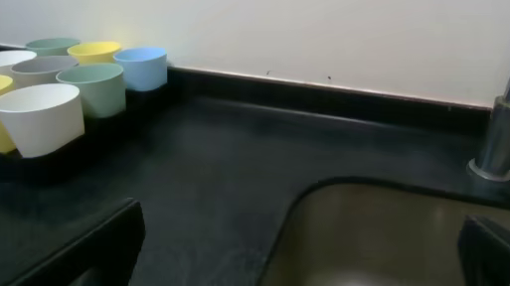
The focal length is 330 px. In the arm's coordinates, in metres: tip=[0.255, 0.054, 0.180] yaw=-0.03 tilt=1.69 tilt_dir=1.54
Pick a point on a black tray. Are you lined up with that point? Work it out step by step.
Black tray: at (49, 168)
Where the gripper would land, going straight down: below the picture
Offset right in the picture ≈ -0.289 m
Offset up in the picture ≈ 0.188 m
Picture right, in the arm's axes = (cos(yaw), sin(yaw)) = (cos(-0.03), sin(-0.03)) = (1.000, -0.030)
Picture up, in the arm's axes = (-sin(yaw), cos(yaw)) = (0.030, 1.000)
Move = offset right × picture right + offset up × picture up = -0.289 × (1.000, -0.030) + 0.188 × (0.030, 1.000) = (-0.283, 0.197) m
Goal = tip + move = (0.255, 0.054) + (-0.283, 0.197) = (-0.028, 0.251) m
Length of the move = √((-0.283)² + 0.197²) = 0.345 m
Lined up (within 0.02 m)? 0.345 ≥ 0.02, so no
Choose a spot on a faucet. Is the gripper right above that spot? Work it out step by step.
Faucet: at (488, 166)
Where the gripper would land, going straight down: below the picture
Offset right in the picture ≈ 0.217 m
Offset up in the picture ≈ 0.269 m
Picture right, in the arm's axes = (cos(yaw), sin(yaw)) = (cos(-0.03), sin(-0.03)) = (1.000, -0.030)
Picture up, in the arm's axes = (-sin(yaw), cos(yaw)) = (0.030, 1.000)
Move = offset right × picture right + offset up × picture up = 0.217 × (1.000, -0.030) + 0.269 × (0.030, 1.000) = (0.225, 0.262) m
Goal = tip + move = (0.255, 0.054) + (0.225, 0.262) = (0.480, 0.316) m
Length of the move = √(0.225² + 0.262²) = 0.345 m
Lined up (within 0.02 m)? 0.345 ≥ 0.02, so no
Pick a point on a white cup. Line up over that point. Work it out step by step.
White cup: at (36, 131)
Where the gripper would land, going straight down: below the picture
Offset right in the picture ≈ -0.299 m
Offset up in the picture ≈ 0.202 m
Picture right, in the arm's axes = (cos(yaw), sin(yaw)) = (cos(-0.03), sin(-0.03)) = (1.000, -0.030)
Picture up, in the arm's axes = (-sin(yaw), cos(yaw)) = (0.030, 1.000)
Move = offset right × picture right + offset up × picture up = -0.299 × (1.000, -0.030) + 0.202 × (0.030, 1.000) = (-0.293, 0.211) m
Goal = tip + move = (0.255, 0.054) + (-0.293, 0.211) = (-0.038, 0.265) m
Length of the move = √((-0.293)² + 0.211²) = 0.361 m
Lined up before moving (within 0.02 m)? 0.361 ≥ 0.02, so no
